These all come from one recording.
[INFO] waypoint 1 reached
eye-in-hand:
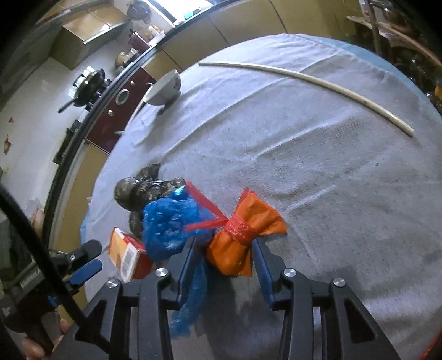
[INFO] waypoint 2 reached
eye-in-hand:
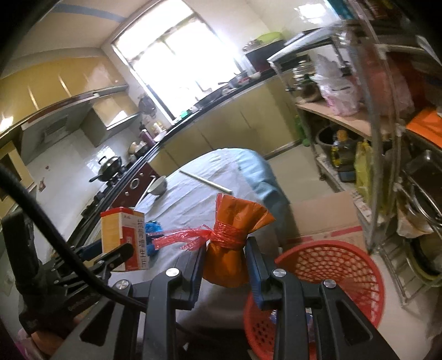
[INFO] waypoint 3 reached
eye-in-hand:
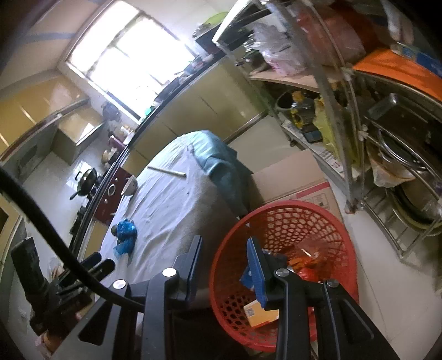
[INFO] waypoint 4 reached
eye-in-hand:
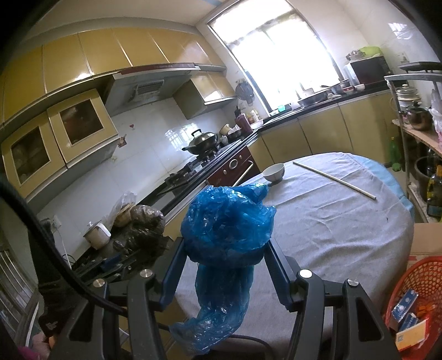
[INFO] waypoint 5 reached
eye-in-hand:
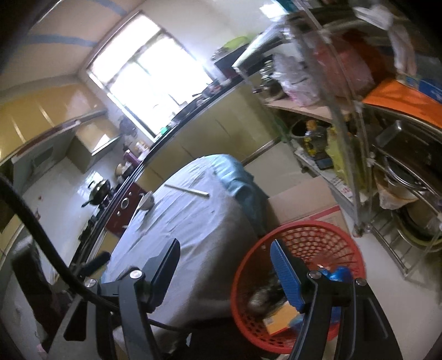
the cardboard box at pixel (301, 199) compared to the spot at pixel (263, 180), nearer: The cardboard box at pixel (301, 199)
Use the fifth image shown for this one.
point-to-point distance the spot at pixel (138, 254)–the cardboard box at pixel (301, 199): 24.2 in
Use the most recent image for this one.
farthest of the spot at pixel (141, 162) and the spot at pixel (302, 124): The spot at pixel (141, 162)
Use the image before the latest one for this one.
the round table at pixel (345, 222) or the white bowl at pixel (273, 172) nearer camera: The round table
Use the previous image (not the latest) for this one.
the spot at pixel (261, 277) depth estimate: 14.3 in
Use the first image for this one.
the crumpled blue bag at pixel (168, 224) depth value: 5.0 in
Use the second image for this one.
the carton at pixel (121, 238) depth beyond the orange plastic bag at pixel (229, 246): 2.5 in
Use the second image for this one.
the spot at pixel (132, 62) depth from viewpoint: 58.9 in
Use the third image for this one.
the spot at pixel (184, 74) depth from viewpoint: 55.2 in
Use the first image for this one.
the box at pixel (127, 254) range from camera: 6.3 in
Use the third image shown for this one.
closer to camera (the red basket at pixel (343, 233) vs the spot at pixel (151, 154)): The red basket at pixel (343, 233)
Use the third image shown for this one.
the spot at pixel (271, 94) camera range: 41.0 in
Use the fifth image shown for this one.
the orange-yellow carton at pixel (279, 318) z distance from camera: 8.8 in
